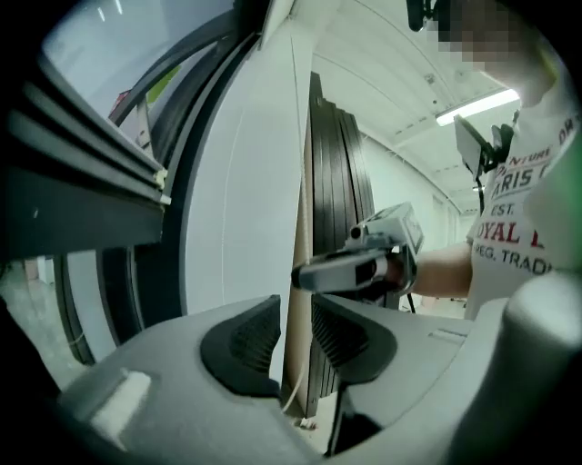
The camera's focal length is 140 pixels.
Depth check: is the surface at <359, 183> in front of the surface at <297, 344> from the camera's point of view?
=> No
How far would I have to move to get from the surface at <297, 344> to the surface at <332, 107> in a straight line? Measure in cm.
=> 105.3
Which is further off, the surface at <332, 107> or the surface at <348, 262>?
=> surface at <332, 107>
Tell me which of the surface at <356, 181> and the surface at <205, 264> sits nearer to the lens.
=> surface at <205, 264>
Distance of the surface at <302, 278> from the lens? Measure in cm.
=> 12.5
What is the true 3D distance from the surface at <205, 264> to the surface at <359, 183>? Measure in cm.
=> 67.7
